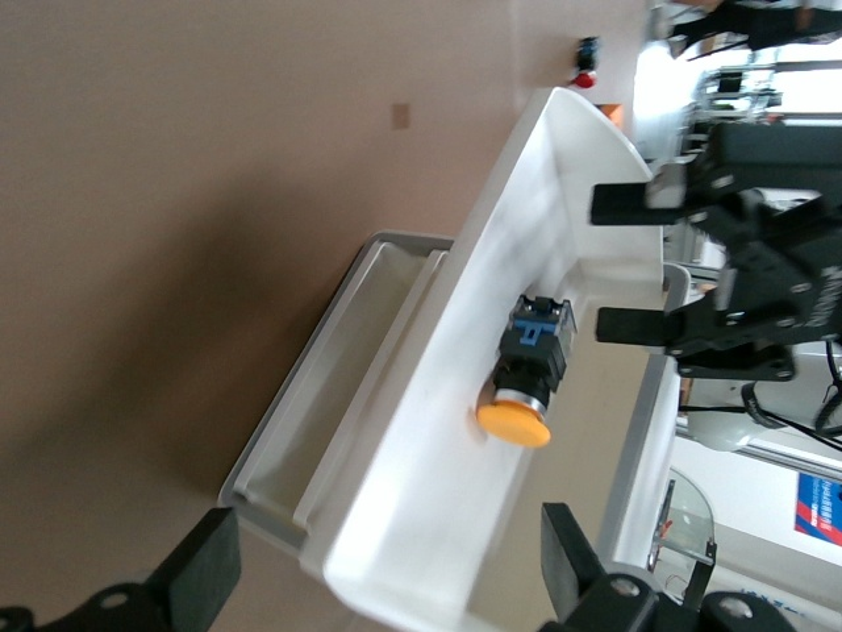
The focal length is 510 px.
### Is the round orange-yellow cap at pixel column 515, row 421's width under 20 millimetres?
nope

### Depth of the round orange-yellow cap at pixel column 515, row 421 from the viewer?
266 millimetres

